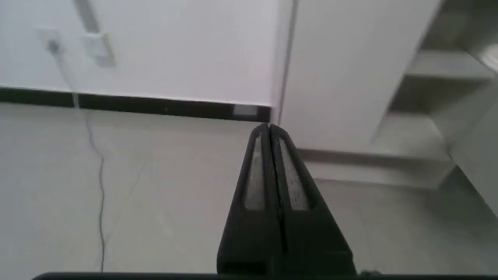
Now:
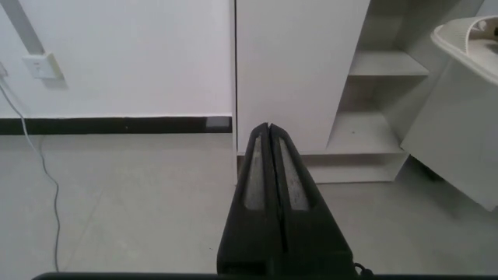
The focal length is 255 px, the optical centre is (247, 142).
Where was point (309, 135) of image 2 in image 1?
[351, 133]
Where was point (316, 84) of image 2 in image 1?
[367, 81]
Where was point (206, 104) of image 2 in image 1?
[246, 92]
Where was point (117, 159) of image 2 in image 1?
[157, 139]
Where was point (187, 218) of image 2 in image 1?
[220, 202]
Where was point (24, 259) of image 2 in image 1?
[73, 222]
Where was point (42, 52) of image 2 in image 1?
[97, 31]
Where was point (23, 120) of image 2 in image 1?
[74, 94]
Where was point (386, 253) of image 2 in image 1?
[419, 262]
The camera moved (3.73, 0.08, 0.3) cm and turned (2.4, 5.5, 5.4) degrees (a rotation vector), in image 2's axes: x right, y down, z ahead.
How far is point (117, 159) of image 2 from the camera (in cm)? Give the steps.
In image 1: (157, 139)
Lens distortion: small
With the camera's turn undone = (157, 139) rotated by (-2.4, -5.5, -5.4) degrees = (129, 160)
Parallax in x = 129 - 117 = 12 px
Pixels from centre = 129 - 247 = -118 px
Depth = (focal length * move right - pixels from centre * move ahead) / parallax = (255 * 3.73 - (-118) * 0.3) / 12 = (951.15 - (-35.4)) / 12 = 986.55 / 12 = 82.2 cm
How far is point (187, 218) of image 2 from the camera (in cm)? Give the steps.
In image 1: (220, 202)
Lens distortion: small
With the camera's turn undone = (220, 202) rotated by (-2.4, -5.5, -5.4) degrees = (201, 218)
Parallax in x = 201 - 187 = 14 px
Pixels from centre = 201 - 247 = -46 px
Depth = (focal length * move right - pixels from centre * move ahead) / parallax = (255 * 3.73 - (-46) * 0.3) / 14 = (951.15 - (-13.8)) / 14 = 964.95 / 14 = 68.9 cm
